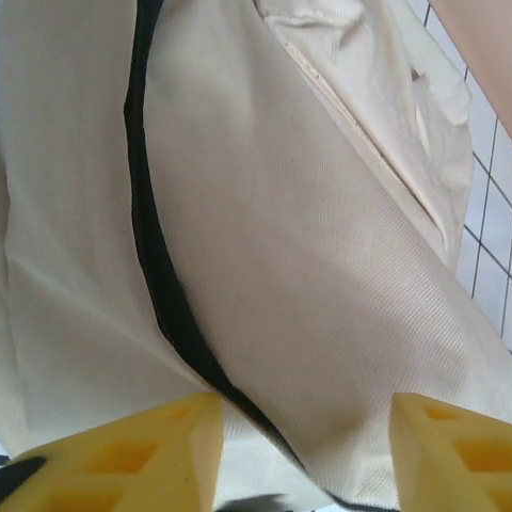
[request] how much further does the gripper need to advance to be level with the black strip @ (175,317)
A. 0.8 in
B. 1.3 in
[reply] A
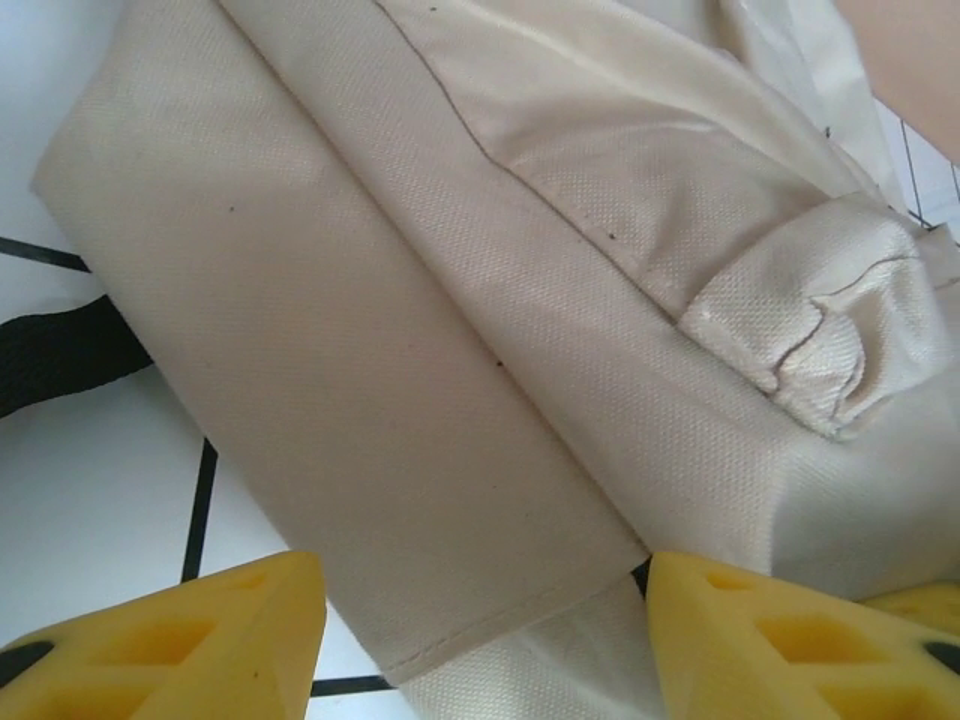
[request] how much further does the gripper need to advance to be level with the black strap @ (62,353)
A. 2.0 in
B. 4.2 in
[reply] A
